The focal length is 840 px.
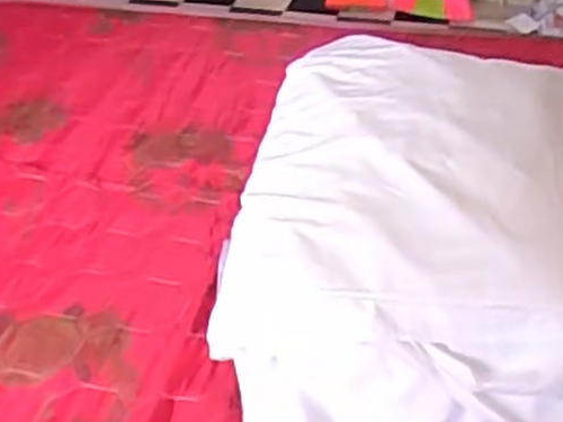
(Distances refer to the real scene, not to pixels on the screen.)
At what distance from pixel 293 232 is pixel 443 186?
0.792 ft

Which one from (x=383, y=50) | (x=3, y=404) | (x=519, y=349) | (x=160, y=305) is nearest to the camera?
(x=519, y=349)

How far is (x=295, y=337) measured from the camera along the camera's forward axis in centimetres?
117.2

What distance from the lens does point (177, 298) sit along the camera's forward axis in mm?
1422

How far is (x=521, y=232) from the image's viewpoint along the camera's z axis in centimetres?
124.0

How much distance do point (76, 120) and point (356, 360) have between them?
1.052 meters

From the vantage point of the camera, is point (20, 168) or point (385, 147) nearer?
point (385, 147)

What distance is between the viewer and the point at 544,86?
5.283ft

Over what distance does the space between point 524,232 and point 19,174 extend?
1.022 meters

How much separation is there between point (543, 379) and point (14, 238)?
39.27 inches

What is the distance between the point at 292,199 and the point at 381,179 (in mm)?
143

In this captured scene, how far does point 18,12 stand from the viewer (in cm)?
228.3

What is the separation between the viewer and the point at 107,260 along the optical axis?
5.062 ft

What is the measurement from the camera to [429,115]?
1385 mm

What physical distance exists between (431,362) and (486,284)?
128 mm

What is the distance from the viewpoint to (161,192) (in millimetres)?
1718

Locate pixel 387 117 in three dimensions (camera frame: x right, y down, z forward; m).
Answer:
(0.185, -0.163, 1.450)

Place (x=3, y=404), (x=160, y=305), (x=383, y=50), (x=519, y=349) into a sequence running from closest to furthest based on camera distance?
(x=519, y=349) < (x=3, y=404) < (x=160, y=305) < (x=383, y=50)

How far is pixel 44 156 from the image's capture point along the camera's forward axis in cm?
176.4

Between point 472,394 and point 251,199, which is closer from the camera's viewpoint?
point 472,394

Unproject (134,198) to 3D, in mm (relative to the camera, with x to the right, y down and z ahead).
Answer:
(-297, -26, 1712)

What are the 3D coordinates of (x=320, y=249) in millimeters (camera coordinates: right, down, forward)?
(57, 55, 1225)

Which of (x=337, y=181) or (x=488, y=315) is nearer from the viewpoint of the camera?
(x=488, y=315)
